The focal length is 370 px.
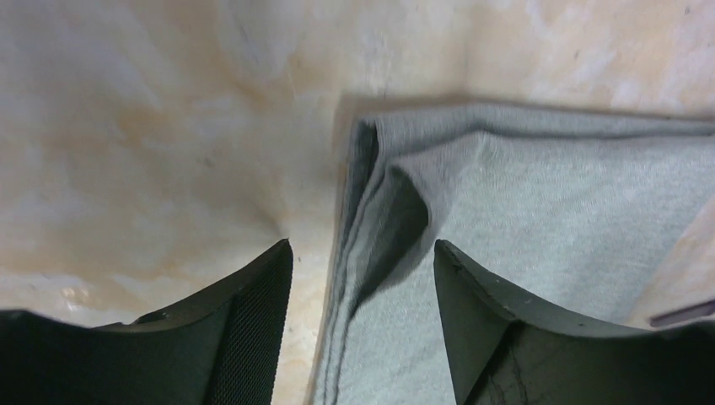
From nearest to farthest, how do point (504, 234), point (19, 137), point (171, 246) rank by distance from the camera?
point (19, 137)
point (171, 246)
point (504, 234)

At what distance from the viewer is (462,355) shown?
10.8 centimetres

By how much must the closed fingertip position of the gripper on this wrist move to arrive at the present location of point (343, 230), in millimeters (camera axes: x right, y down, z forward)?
(-9, -7, 14)

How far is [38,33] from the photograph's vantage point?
0.310ft

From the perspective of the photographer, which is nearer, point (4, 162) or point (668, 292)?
point (4, 162)

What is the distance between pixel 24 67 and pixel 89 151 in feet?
0.085

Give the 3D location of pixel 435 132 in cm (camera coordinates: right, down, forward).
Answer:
(3.0, -2.9, 15.1)

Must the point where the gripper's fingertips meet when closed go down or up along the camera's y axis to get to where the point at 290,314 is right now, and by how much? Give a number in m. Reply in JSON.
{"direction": "down", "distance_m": 0.035}

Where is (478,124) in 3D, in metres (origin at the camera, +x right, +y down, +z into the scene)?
(0.050, -0.034, 0.157)

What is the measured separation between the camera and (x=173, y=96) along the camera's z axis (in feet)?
0.370

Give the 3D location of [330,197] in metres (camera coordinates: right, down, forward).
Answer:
(-0.014, -0.002, 0.152)

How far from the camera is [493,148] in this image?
16.2cm

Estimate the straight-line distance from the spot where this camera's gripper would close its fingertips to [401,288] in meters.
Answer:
0.056

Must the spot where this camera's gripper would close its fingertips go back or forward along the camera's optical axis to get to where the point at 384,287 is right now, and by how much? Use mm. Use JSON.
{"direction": "forward", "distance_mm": 38}

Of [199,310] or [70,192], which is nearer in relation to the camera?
[199,310]

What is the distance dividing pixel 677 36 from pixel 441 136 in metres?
0.134

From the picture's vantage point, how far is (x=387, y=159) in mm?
149

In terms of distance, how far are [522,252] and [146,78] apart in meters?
0.202

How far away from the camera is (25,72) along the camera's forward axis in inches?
3.84

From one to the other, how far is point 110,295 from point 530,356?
14.8 centimetres

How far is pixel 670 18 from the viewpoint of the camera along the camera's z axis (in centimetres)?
16.9

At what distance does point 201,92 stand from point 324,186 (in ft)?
0.186

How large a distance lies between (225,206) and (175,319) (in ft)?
0.235

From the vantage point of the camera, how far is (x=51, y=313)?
0.135m

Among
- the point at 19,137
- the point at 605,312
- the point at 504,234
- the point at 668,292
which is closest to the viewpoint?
the point at 19,137

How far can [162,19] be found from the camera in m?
0.102
